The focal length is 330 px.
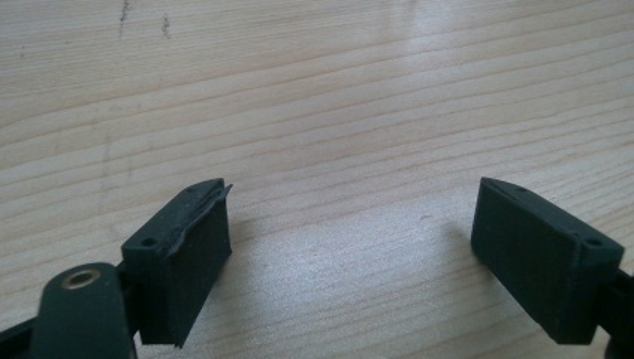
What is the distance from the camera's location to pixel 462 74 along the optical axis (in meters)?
0.14

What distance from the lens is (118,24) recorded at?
0.16 m

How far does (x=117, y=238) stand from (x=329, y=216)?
2.85 inches

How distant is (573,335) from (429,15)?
0.15 m

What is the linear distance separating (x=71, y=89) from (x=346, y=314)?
0.15m

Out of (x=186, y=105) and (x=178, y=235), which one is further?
(x=186, y=105)

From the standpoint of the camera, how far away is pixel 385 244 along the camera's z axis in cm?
10.7

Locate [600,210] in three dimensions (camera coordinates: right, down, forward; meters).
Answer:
(0.098, 0.010, 0.111)

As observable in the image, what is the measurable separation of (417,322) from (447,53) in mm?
116

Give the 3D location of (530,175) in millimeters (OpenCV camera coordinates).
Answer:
(78, -2, 118)

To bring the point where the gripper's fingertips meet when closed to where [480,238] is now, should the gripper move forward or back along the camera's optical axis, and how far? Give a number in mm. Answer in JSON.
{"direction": "back", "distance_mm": 22}

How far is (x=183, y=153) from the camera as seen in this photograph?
12.4cm

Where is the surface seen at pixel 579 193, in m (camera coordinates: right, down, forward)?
(0.093, 0.005, 0.114)

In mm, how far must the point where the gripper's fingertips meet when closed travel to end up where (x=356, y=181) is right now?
9

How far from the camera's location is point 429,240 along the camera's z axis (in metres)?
0.11

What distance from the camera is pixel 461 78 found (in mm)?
140

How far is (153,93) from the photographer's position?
0.454 ft

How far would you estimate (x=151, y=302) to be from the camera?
0.06 m

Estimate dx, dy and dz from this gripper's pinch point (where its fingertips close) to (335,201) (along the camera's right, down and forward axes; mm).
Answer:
(-3, 0, 1)

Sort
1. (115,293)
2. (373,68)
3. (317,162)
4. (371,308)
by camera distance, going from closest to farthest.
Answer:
(115,293) < (371,308) < (317,162) < (373,68)

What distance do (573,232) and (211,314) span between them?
0.309 feet

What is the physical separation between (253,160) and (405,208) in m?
0.06

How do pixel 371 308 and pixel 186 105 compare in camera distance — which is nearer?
pixel 371 308

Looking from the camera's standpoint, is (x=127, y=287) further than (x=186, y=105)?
No

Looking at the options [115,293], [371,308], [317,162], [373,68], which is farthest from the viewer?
[373,68]

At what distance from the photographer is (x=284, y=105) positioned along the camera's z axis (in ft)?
0.44

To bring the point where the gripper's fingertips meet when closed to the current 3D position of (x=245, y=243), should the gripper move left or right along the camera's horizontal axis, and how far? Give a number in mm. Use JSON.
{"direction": "left", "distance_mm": 33}
